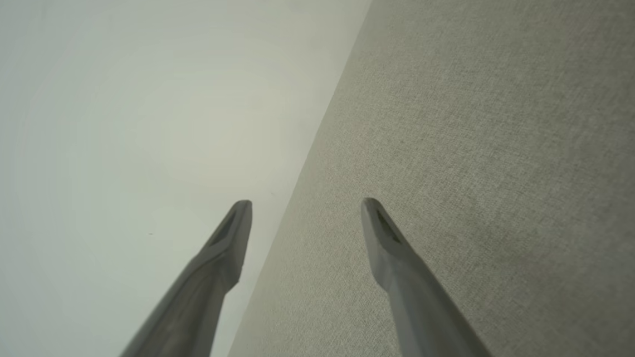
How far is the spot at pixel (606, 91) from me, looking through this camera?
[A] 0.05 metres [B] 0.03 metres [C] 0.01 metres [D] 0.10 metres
[D] 0.10 metres
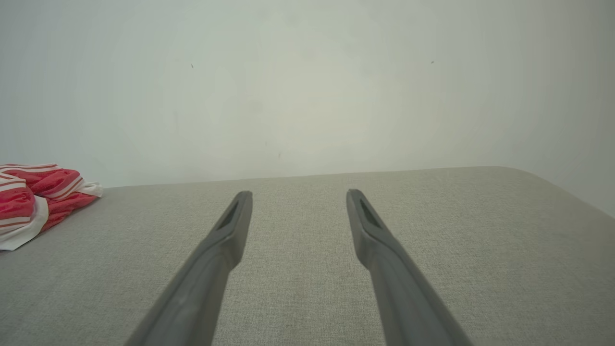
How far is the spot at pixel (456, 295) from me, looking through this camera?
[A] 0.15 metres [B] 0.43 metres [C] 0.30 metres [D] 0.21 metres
[D] 0.21 metres
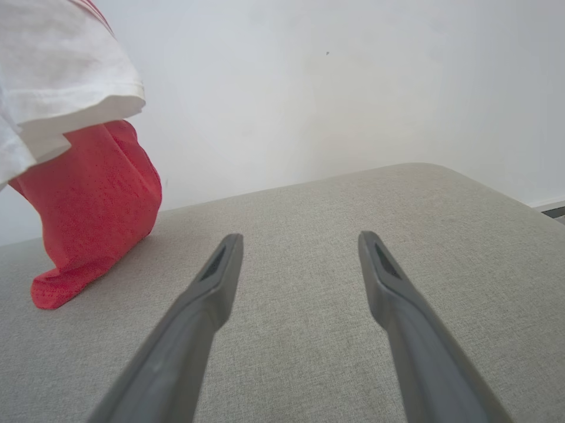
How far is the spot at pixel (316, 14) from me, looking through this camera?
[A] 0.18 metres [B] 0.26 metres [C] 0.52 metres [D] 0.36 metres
[C] 0.52 metres
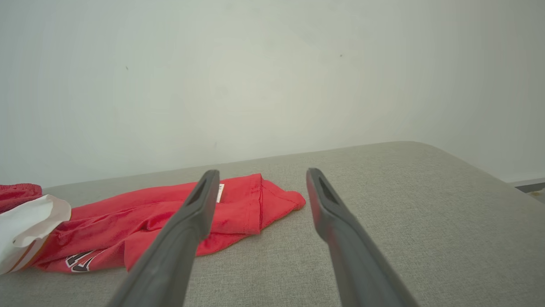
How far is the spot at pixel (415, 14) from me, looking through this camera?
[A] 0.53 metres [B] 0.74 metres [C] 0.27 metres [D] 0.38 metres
[A] 0.53 metres
